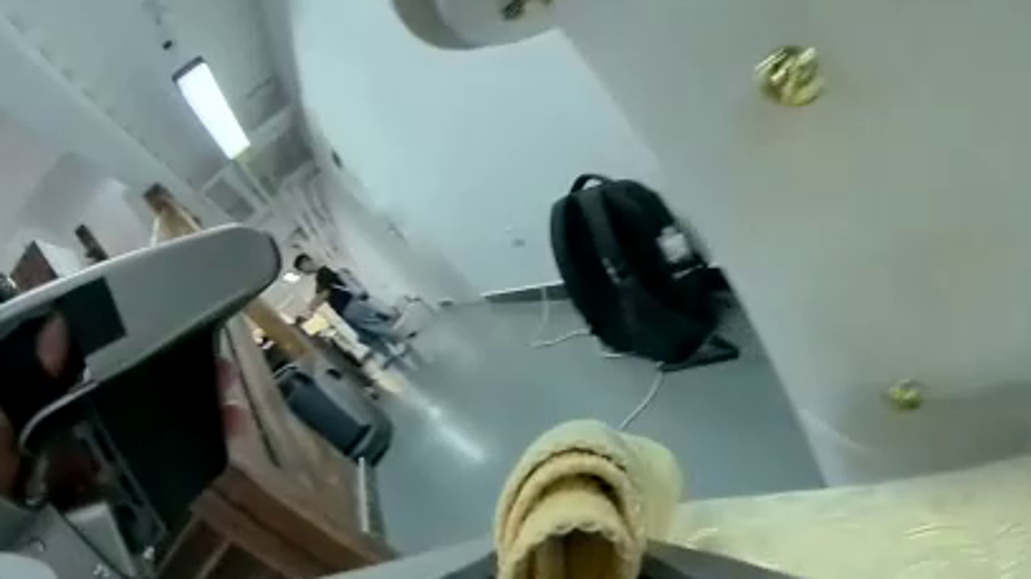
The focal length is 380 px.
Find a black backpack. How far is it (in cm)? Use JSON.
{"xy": [635, 274], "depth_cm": 87.2}
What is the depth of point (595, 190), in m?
0.86
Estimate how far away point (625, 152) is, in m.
0.93
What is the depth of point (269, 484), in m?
0.71
